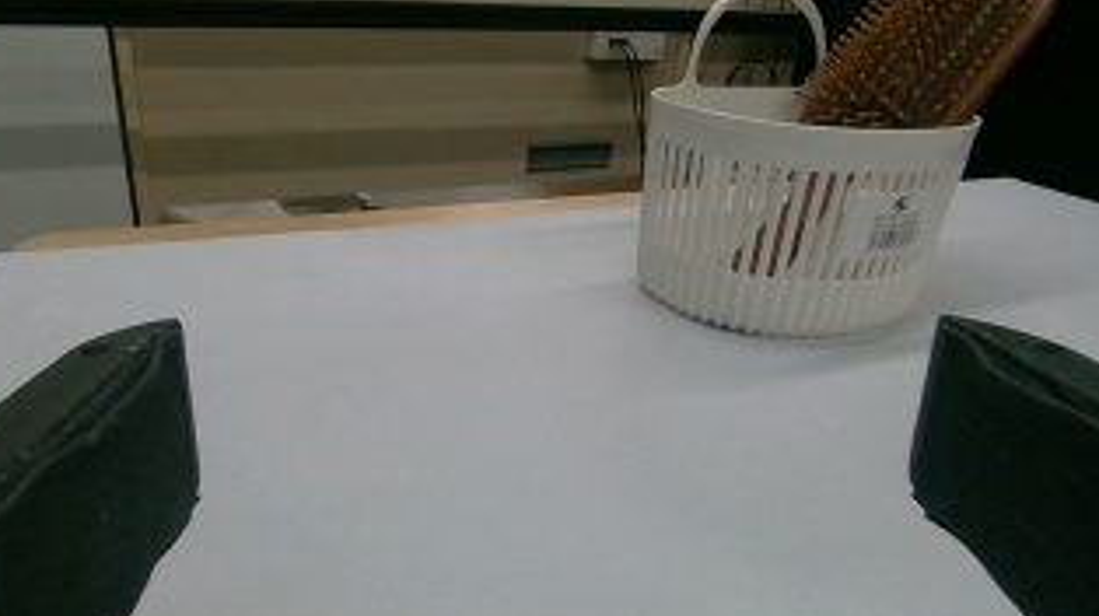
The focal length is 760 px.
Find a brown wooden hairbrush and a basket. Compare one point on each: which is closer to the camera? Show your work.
Brown wooden hairbrush: at (918, 61), depth ≈ 37.6 cm
Basket: at (792, 215), depth ≈ 33.1 cm
Depths: 33.1 < 37.6
Closer to the camera: basket
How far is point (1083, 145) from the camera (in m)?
0.98
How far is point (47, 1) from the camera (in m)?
0.95
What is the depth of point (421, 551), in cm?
22.3
